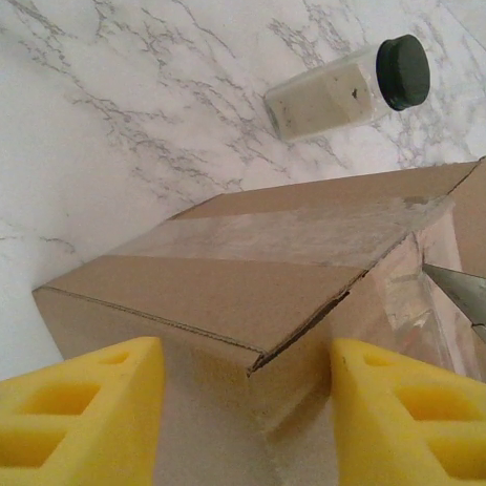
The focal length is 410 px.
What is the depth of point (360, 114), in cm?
26.2
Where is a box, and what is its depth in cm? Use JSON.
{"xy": [249, 280], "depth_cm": 12.3}
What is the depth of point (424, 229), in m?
0.123
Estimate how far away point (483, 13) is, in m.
0.552
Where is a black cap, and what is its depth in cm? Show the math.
Location: (403, 71)
Edges: (394, 39), (412, 105)
Span in pixels = sqrt((412 - 394)**2 + (105 - 39)**2) = 68 px
Actual span ~ 4.0 cm
Depth = focal length * actual span / span in pixels = 410 * 4.0 / 68 = 24.1 cm
